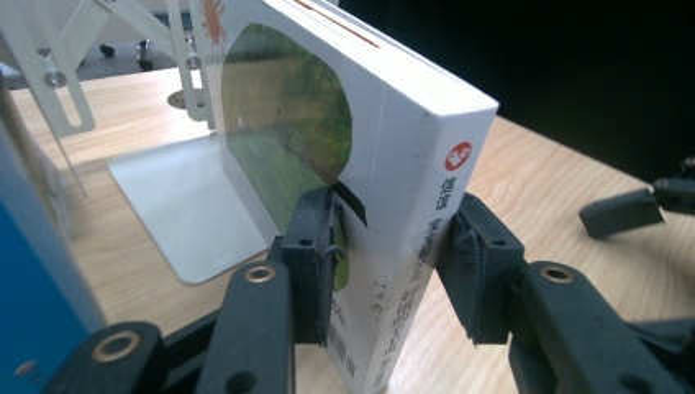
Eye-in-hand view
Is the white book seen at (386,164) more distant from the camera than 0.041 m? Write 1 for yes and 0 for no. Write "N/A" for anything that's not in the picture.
1

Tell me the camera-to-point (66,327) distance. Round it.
about 0.10 m

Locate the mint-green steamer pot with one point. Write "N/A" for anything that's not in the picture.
N/A

